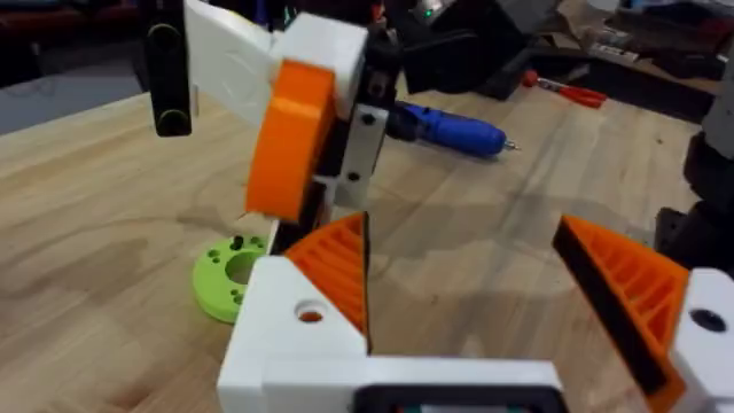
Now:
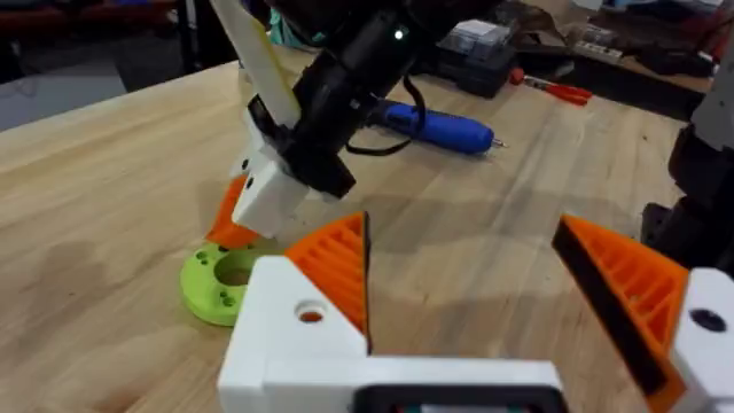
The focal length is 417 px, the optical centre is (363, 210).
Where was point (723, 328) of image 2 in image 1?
on the gripper
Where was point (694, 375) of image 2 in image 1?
on the gripper
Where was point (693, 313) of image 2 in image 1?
on the gripper
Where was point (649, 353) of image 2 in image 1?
on the gripper
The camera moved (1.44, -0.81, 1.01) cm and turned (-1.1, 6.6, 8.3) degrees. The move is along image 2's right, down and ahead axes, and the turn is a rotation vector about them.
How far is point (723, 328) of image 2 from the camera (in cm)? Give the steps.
In image 1: it moves with the camera, so can't triangulate
Depth by eye: about 10.6 cm
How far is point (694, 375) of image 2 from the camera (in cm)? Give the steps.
In image 1: it moves with the camera, so can't triangulate
Depth by eye: about 9.6 cm
